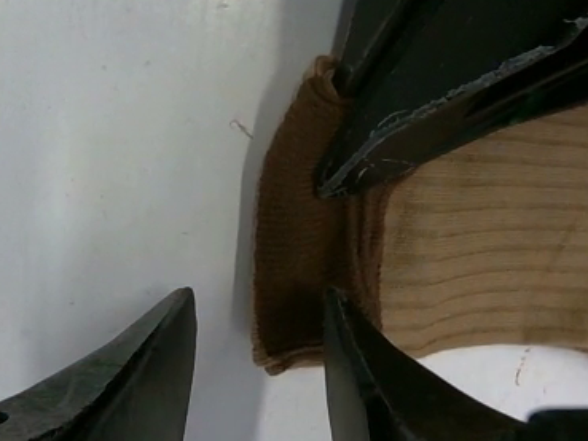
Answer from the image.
Query: I'd like the distance from the camera to the sock @ x=553, y=231.
A: 30.2cm
B: 18.9cm
Result: B: 18.9cm
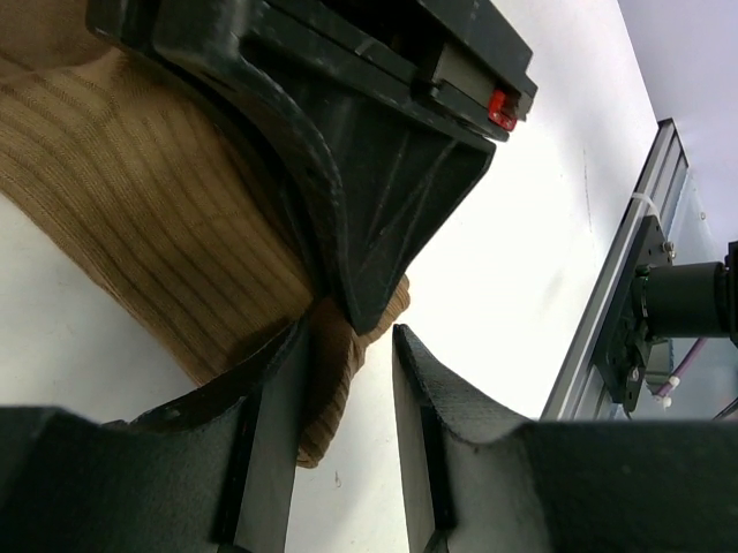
Query: I'd like the distance from the camera to the spot at pixel x=346, y=116.
A: 1.2cm
B: 2.4cm
C: 4.9cm
D: 9.9cm
Result: D: 9.9cm
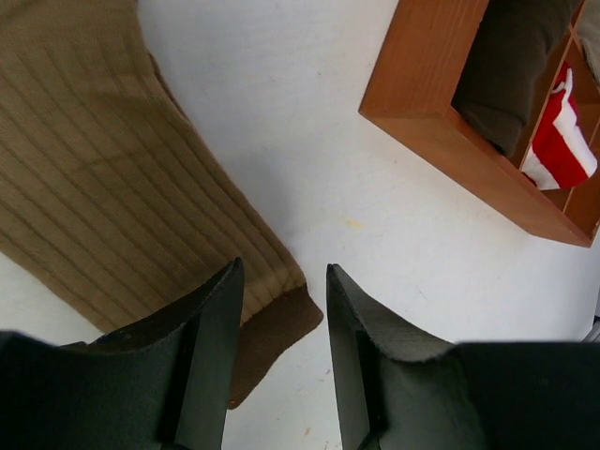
Query: I'd like the distance from the camera to the spot at pixel x=564, y=182.
A: 39.1cm
B: 24.5cm
C: 15.4cm
Result: B: 24.5cm
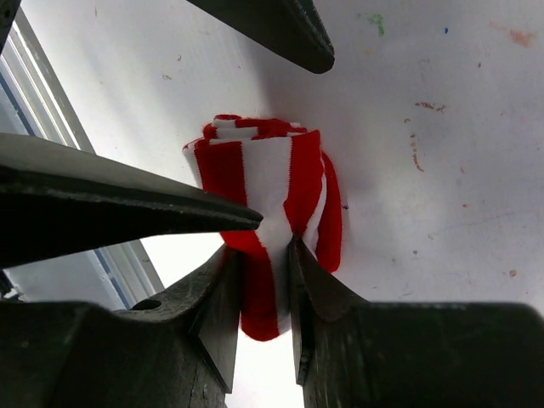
Query: I'd like the distance from the camera to the sock @ x=265, y=174.
A: 24.5cm
B: 11.4cm
Result: B: 11.4cm
